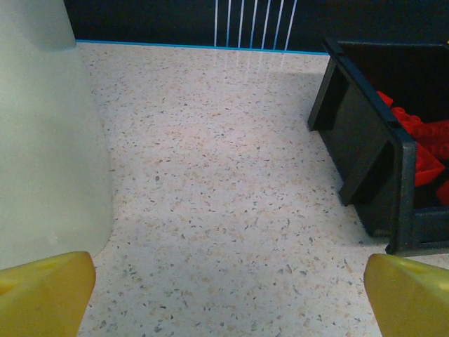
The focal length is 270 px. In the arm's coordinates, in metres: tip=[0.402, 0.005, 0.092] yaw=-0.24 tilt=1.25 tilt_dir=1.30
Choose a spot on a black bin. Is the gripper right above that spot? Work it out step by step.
Black bin: at (372, 150)
Spot straight below the gripper: (217, 332)
Gap right in the picture ~ 0.094 m
Gap up in the picture ~ 0.091 m
Picture right, in the arm's axes = (cos(yaw), sin(yaw)) = (cos(-0.24), sin(-0.24)) = (0.971, -0.238)
Picture up, in the arm's axes = (-sin(yaw), cos(yaw)) = (0.238, 0.971)
Move = gap right * picture right + gap up * picture up = 0.094 * (0.971, -0.238) + 0.091 * (0.238, 0.971) = (0.113, 0.066) m
Target = tip + move = (0.402, 0.005) + (0.113, 0.066) = (0.515, 0.071) m
Distance to move = sqrt(0.113**2 + 0.066**2) = 0.131 m
Lined up (within 0.02 m)? 0.131 >= 0.02, so no
